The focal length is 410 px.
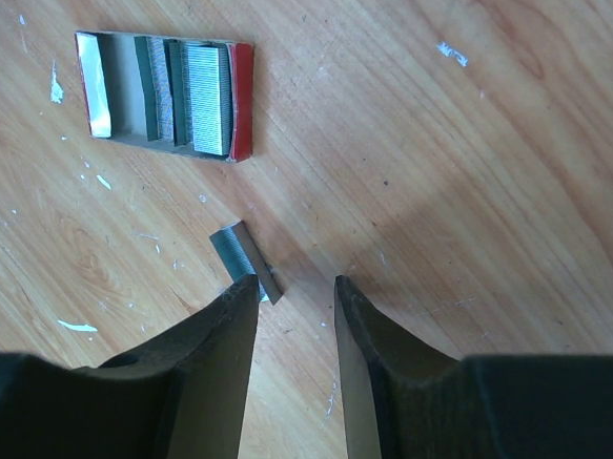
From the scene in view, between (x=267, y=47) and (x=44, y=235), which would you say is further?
(x=44, y=235)

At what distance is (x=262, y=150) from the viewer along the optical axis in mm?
144

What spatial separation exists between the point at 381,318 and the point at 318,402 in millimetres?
98

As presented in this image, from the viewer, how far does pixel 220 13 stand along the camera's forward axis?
0.13 meters

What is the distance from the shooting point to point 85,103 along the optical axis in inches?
6.11

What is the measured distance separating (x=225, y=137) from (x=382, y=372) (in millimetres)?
100

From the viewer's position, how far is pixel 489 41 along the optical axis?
103mm

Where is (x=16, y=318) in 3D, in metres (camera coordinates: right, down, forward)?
(-0.191, 0.059, 0.270)

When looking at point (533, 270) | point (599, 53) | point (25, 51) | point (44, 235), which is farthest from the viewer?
point (44, 235)

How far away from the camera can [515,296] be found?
4.94 inches

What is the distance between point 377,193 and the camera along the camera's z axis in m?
0.13

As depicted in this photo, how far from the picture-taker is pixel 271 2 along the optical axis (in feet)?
0.40

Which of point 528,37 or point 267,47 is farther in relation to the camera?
point 267,47

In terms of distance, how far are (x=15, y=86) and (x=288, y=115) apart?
0.450ft

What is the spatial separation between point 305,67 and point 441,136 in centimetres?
4.6

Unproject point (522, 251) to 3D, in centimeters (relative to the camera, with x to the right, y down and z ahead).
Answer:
(6.4, 0.7, 12.0)

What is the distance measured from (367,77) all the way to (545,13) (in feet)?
0.15

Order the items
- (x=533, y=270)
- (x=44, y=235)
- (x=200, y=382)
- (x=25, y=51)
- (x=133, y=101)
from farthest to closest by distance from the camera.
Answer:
(x=44, y=235) > (x=25, y=51) > (x=133, y=101) > (x=533, y=270) > (x=200, y=382)

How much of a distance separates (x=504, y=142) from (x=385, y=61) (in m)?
0.04

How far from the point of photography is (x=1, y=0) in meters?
0.17

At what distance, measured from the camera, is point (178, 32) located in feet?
0.46

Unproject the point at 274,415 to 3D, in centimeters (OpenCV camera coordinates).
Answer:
(-1.5, 9.0, 19.7)

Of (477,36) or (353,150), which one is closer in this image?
(477,36)
